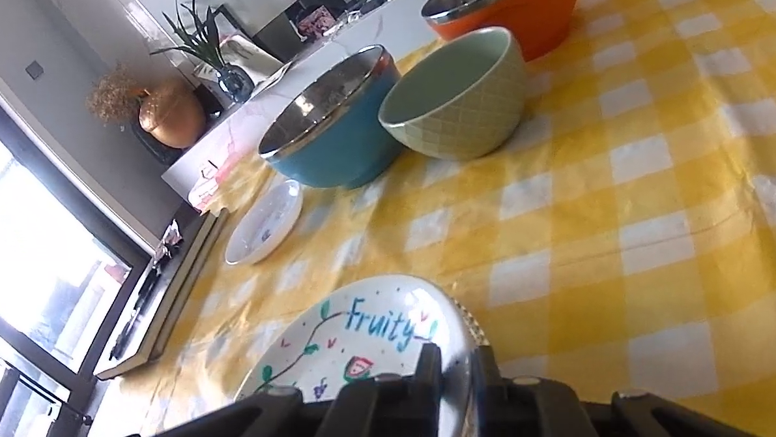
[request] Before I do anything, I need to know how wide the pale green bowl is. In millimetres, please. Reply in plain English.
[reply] Around 86 mm across.
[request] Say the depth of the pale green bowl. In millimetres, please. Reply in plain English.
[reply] Depth: 254 mm.
